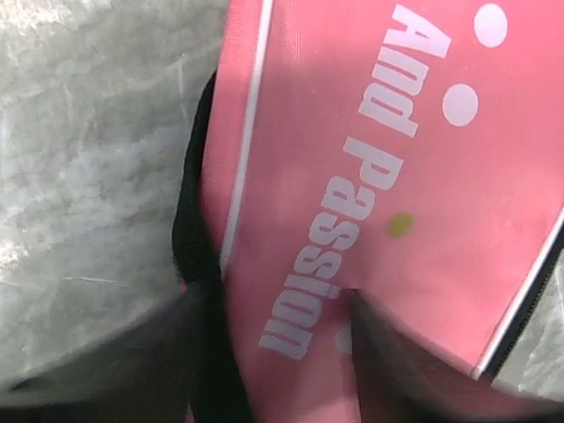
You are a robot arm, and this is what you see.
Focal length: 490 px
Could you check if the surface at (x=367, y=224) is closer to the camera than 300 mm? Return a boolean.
true

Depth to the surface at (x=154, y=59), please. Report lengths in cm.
14.5

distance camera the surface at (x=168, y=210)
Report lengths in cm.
15.5

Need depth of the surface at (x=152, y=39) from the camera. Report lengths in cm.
14.4

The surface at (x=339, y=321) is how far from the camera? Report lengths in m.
0.144

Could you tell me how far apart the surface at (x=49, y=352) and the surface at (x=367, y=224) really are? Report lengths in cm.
10.6

